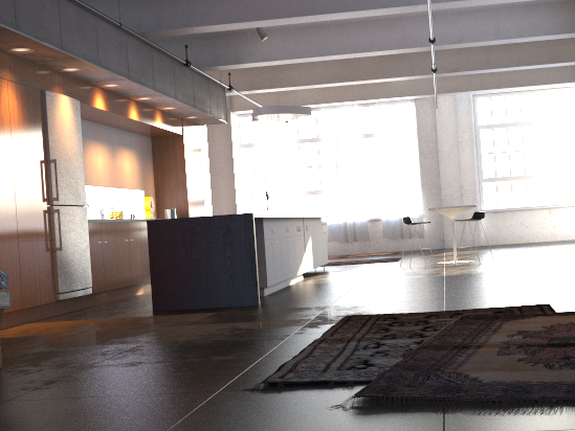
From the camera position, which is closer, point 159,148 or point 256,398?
point 256,398

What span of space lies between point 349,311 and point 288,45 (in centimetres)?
756

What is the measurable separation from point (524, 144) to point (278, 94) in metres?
6.47

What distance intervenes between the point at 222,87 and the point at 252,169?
7.50 m

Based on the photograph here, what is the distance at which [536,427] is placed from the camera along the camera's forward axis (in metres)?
3.30

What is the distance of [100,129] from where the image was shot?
13238 mm

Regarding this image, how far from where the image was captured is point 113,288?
1179 cm

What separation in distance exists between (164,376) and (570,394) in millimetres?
2352

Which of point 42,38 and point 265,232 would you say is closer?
point 42,38

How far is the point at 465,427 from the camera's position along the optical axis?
3390 mm

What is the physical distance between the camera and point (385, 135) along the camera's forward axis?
23050 mm

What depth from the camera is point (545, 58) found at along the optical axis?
55.8ft

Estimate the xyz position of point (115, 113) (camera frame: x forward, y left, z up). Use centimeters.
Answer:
(1232, 226, 134)

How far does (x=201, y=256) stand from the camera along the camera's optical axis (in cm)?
971

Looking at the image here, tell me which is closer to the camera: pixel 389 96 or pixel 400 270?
pixel 400 270

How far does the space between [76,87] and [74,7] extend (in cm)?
140

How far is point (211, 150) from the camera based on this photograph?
2089 centimetres

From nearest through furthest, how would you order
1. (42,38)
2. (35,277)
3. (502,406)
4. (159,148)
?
1. (502,406)
2. (42,38)
3. (35,277)
4. (159,148)

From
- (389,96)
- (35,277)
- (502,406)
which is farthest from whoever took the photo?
(389,96)

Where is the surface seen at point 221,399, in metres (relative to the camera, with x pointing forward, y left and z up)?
(4.35, 0.31, -0.86)

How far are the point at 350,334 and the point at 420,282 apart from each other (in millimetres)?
5016

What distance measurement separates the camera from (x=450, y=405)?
3.81 meters

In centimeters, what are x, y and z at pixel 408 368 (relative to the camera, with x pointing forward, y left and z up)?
(460, -61, -76)
